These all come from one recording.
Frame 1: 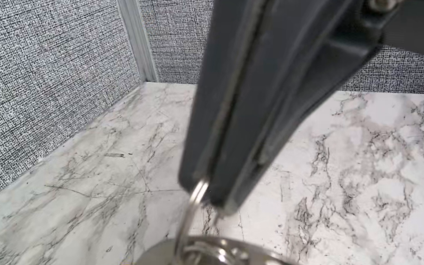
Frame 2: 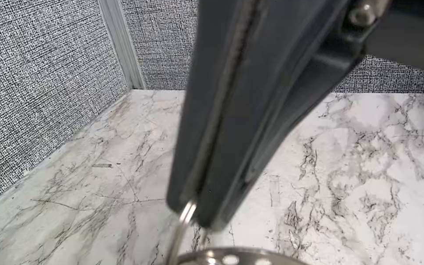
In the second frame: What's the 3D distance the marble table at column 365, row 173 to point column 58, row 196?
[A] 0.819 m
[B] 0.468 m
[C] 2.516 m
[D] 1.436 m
[B] 0.468 m
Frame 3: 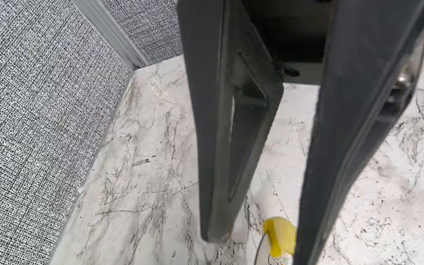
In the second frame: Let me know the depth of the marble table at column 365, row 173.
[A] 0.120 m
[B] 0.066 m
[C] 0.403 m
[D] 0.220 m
[C] 0.403 m
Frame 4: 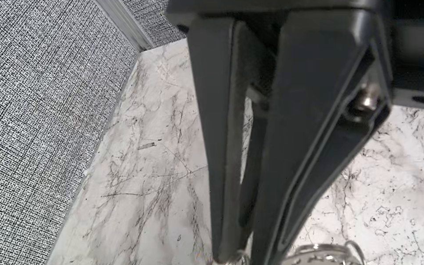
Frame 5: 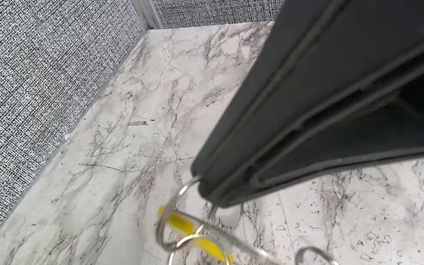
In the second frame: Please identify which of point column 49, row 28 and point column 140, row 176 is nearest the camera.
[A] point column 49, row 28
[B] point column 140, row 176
[B] point column 140, row 176
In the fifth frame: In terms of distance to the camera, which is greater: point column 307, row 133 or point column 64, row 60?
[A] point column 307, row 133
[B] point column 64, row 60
[B] point column 64, row 60
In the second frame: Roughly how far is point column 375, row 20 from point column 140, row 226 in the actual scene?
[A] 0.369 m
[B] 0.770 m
[A] 0.369 m
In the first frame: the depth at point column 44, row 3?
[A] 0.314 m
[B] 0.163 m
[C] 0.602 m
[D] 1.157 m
[C] 0.602 m
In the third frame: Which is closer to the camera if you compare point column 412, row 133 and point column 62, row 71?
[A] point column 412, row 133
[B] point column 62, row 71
[A] point column 412, row 133
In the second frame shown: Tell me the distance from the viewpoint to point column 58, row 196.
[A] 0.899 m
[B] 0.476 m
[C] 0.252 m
[B] 0.476 m
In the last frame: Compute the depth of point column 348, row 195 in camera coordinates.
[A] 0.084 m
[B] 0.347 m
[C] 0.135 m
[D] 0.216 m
[B] 0.347 m
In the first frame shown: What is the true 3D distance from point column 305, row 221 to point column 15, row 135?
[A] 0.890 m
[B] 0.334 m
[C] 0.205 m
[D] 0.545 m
[D] 0.545 m
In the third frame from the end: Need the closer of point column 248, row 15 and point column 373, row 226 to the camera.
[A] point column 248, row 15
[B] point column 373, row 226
[A] point column 248, row 15
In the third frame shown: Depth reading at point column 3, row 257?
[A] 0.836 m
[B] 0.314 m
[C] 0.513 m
[C] 0.513 m
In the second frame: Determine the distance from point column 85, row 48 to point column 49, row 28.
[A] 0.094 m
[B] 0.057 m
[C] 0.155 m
[A] 0.094 m
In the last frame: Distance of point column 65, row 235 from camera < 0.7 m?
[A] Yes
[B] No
[A] Yes
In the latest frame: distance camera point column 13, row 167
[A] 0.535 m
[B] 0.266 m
[A] 0.535 m
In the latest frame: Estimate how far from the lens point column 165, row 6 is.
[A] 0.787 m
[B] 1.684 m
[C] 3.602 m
[A] 0.787 m
